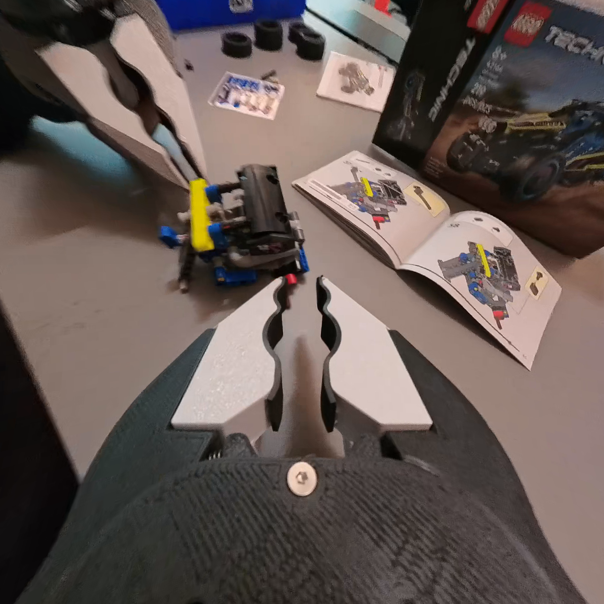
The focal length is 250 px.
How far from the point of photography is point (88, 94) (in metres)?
0.152

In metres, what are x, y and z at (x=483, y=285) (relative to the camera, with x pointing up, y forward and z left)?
(0.014, 0.214, -0.153)

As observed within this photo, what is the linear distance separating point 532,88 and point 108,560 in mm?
338

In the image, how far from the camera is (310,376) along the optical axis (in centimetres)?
17.6

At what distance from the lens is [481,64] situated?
0.207 meters

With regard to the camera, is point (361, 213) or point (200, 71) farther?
point (200, 71)

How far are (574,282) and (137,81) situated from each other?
40.7cm

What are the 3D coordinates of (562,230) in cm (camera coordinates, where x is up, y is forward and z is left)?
(7.1, 25.1, -25.8)

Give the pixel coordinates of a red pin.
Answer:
[290, 278]

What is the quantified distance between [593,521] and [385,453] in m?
0.209

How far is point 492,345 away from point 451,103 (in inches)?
8.74

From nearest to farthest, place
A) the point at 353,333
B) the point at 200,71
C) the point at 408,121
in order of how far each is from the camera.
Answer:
the point at 353,333 < the point at 408,121 < the point at 200,71

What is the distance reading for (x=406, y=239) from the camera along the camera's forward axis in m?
0.235

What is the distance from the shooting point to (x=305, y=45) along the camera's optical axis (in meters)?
0.381

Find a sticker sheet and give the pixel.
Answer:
(246, 94)

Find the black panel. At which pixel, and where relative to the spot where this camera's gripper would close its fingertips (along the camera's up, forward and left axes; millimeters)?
(263, 199), offset (46, -4, 23)

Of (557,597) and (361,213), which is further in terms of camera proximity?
(361,213)

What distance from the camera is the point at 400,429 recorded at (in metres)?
0.063

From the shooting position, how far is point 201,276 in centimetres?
20.0

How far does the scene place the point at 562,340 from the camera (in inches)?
8.53
